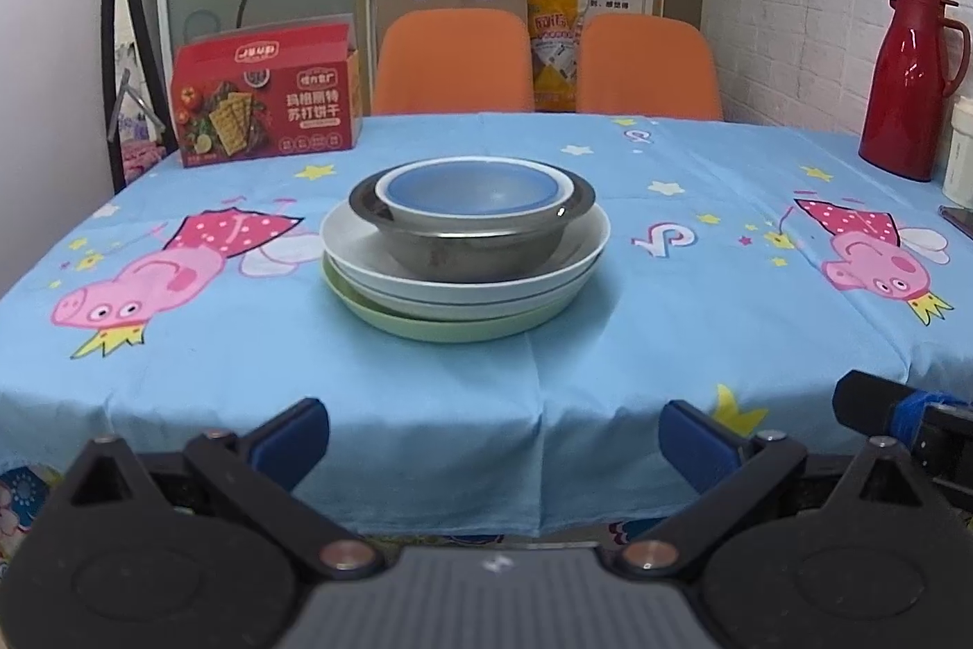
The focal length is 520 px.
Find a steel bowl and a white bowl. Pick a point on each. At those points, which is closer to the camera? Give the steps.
Steel bowl: at (488, 256), depth ≈ 25.9 cm
White bowl: at (472, 193), depth ≈ 33.9 cm
Compare the depths: 25.9 < 33.9
Closer: steel bowl
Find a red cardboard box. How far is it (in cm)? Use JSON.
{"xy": [272, 89], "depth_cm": 51.9}
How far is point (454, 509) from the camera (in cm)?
23.8
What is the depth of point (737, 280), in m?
0.333
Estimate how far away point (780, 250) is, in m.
0.373
